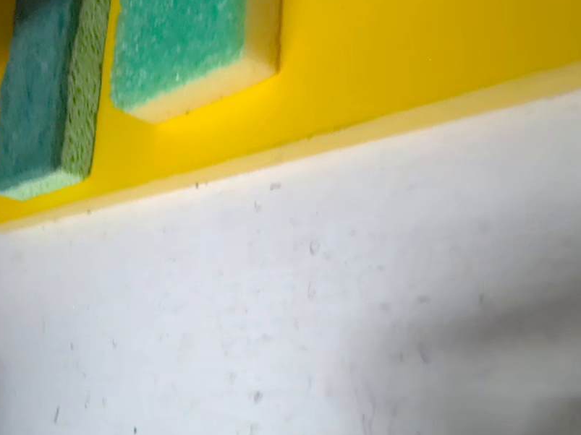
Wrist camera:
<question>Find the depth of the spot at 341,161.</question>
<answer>15.7 centimetres.</answer>
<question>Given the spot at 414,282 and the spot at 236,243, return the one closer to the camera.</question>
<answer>The spot at 414,282.</answer>
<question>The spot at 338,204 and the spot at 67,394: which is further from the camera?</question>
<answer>The spot at 67,394.</answer>
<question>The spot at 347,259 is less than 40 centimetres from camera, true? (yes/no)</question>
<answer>Yes.</answer>
